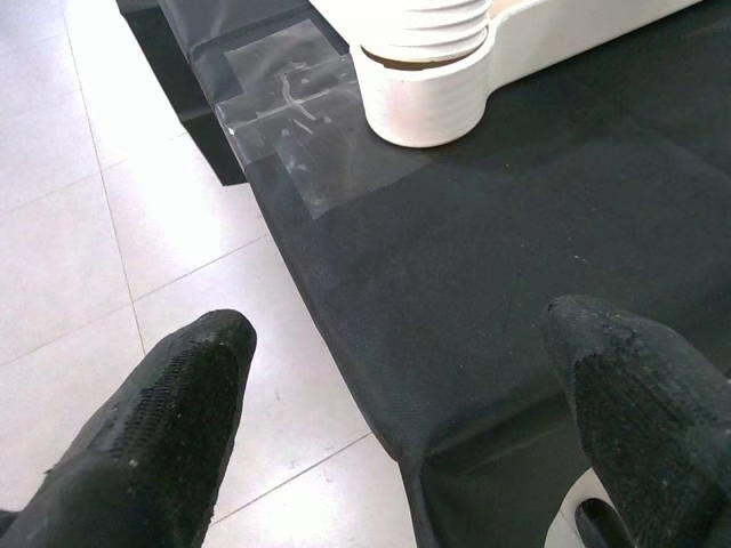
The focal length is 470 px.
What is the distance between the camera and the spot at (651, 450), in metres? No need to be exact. 0.07 metres
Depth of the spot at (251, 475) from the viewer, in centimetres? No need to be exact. 85 centimetres
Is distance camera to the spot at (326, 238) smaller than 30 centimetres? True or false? True
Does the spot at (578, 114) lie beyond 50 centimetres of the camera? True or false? False
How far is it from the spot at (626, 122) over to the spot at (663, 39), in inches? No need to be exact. 3 inches
